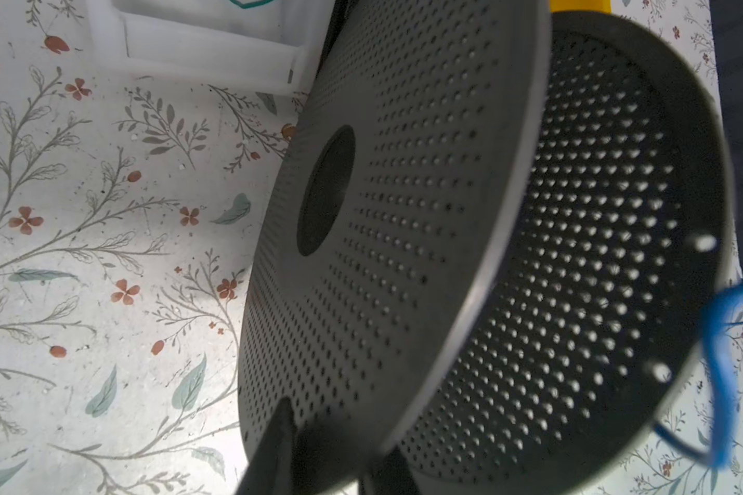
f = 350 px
Question: In the camera view, is neither 'the gripper is right of the grey perforated spool at pixel x=555, y=388' nor 'the grey perforated spool at pixel x=555, y=388 is left of the gripper' false?
Answer: no

Question: Seen from the camera, would moving leftward make the gripper's sideways miss of the grey perforated spool at pixel x=555, y=388 worse?
Answer: yes

Question: Would the centre of the photo get closer to the white bin at pixel x=173, y=30 if the white bin at pixel x=173, y=30 were nudged slightly leftward?
Answer: no

